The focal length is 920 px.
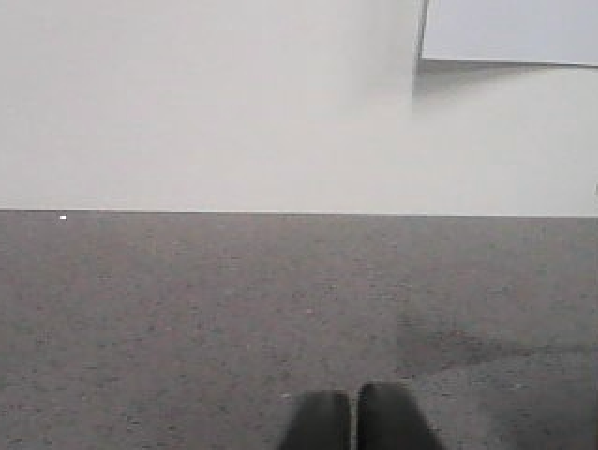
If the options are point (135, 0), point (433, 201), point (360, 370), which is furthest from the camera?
point (433, 201)

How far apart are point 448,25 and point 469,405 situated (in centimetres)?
32.1

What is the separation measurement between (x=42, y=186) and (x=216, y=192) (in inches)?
4.76

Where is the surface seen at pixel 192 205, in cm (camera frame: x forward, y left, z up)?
(67.1, 7.6, 1.4)

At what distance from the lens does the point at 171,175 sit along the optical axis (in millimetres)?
666

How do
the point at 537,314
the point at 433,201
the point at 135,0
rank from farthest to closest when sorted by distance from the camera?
the point at 433,201
the point at 135,0
the point at 537,314

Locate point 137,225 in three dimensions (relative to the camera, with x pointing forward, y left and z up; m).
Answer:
(0.619, 0.106, -0.001)

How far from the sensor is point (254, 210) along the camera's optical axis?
0.674 metres

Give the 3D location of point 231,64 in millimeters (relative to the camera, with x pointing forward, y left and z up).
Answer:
(645, 46, 111)

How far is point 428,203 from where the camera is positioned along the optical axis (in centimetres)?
67.9

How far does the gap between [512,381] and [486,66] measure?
299mm

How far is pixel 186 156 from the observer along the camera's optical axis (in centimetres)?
66.2

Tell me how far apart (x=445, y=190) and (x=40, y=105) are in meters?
0.292

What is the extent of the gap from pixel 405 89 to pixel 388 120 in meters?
0.026

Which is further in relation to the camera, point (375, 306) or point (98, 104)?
point (98, 104)

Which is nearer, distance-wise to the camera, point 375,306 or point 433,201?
point 375,306

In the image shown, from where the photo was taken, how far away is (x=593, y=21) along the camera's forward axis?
25.21 inches

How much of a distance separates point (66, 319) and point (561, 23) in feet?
1.281

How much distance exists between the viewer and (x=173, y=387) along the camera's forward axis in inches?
15.98

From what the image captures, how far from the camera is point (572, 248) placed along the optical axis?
59.8cm

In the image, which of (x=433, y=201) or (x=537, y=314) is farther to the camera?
(x=433, y=201)

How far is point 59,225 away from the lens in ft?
2.010

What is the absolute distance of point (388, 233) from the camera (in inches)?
24.39
